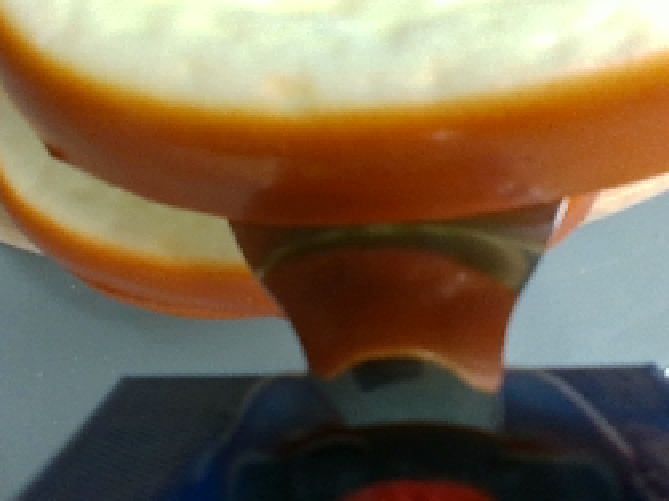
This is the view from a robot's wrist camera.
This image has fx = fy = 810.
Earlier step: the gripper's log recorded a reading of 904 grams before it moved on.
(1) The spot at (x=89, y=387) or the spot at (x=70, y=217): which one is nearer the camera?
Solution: the spot at (x=70, y=217)
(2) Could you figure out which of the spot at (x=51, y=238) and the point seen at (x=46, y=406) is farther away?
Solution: the point seen at (x=46, y=406)
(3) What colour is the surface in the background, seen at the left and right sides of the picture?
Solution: The surface is grey.
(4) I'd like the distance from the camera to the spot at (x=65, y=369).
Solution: about 16.2 centimetres
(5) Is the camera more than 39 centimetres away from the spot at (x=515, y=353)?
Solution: no
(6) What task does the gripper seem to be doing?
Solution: Handling slices of bread
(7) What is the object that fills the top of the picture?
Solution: A slice of bread, possibly a toy
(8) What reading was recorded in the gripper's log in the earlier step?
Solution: The recorded reading was 904 grams.
